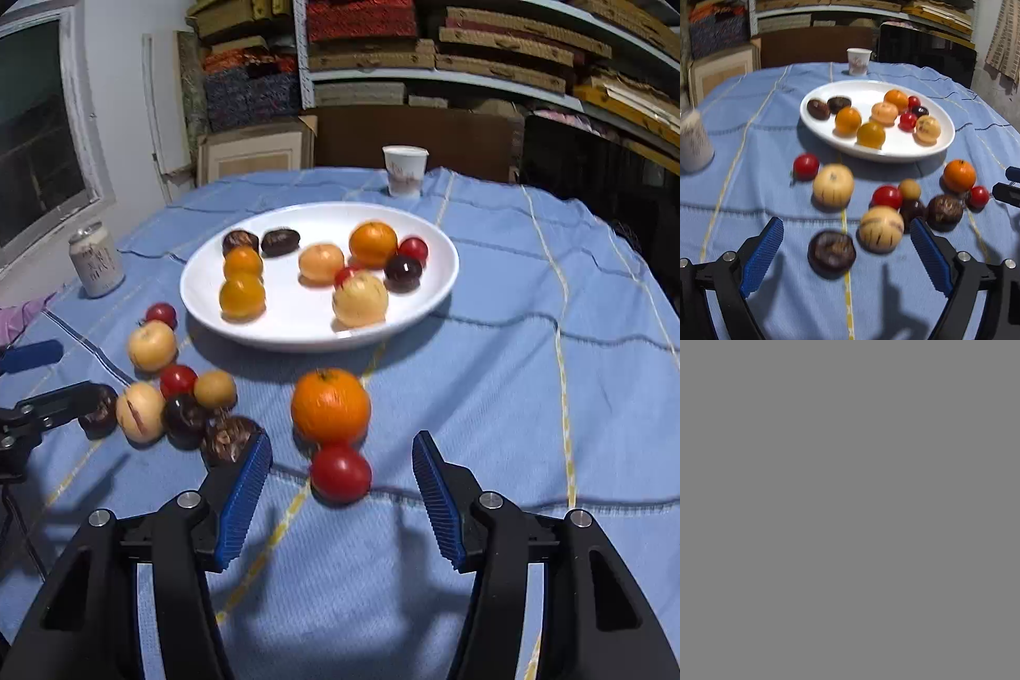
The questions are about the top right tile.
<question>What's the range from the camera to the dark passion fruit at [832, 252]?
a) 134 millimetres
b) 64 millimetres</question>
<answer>a)</answer>
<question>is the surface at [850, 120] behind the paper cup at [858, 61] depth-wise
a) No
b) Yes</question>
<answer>a)</answer>
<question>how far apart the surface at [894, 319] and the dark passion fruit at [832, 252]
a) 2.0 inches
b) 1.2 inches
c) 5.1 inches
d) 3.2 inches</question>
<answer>d)</answer>
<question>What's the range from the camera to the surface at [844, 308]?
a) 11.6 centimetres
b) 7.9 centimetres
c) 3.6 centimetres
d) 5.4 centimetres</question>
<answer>a)</answer>
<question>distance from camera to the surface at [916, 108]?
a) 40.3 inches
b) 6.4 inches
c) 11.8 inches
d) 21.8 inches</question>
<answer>c)</answer>
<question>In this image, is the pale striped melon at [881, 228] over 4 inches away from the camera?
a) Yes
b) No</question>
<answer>a)</answer>
